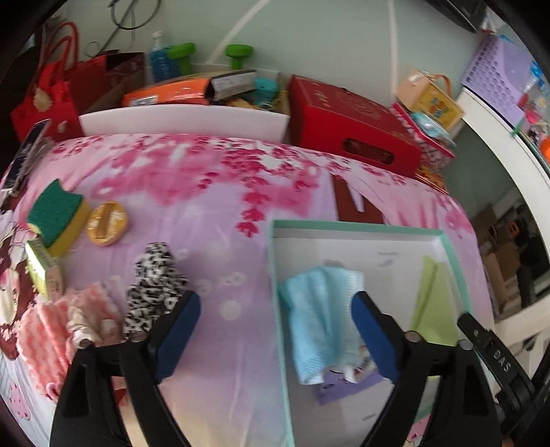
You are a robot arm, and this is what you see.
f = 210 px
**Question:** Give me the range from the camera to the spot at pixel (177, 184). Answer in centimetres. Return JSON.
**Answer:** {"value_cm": 23.0}

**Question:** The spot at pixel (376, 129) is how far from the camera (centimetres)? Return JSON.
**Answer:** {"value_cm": 37.4}

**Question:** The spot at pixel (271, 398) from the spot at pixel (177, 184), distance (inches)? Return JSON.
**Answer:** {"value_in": 9.7}

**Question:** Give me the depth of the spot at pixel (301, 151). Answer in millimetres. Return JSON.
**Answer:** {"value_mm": 319}

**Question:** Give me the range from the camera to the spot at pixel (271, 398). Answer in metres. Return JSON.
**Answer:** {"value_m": 0.140}

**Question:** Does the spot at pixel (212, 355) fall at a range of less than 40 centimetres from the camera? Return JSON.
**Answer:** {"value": true}

